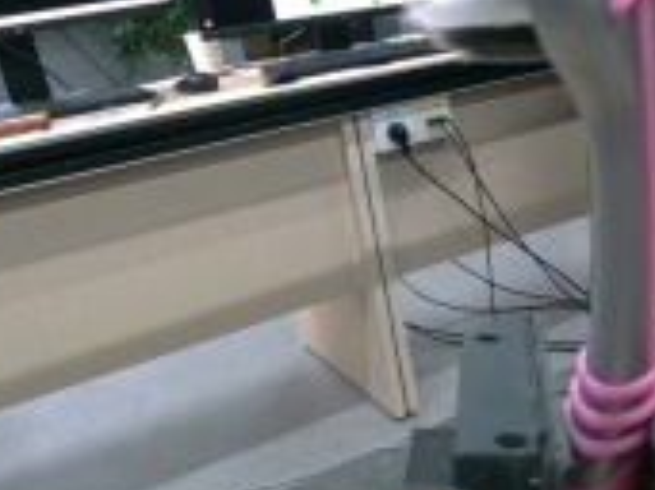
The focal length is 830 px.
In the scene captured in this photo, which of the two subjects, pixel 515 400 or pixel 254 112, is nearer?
pixel 515 400

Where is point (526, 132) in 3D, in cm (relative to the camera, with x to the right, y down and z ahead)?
(42.6, -24.2, 175.4)

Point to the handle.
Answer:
(614, 423)

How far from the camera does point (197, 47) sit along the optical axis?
6.181 feet

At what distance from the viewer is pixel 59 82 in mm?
2045

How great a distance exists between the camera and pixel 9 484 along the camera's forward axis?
77.13 inches

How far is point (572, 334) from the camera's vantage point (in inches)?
77.05

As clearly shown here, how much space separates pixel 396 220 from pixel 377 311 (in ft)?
0.671

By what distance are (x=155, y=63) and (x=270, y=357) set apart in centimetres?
219.2

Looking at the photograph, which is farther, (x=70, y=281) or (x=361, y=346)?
(x=361, y=346)

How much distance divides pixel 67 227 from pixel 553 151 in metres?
0.976

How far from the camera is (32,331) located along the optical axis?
1.528 metres

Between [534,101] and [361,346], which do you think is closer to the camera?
[534,101]

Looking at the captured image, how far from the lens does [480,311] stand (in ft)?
7.072

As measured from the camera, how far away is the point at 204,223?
5.169ft

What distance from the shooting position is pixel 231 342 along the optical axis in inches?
96.69

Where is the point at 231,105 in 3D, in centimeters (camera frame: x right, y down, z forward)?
(-10.4, -16.1, 103.5)

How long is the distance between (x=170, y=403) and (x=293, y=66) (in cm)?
92.5
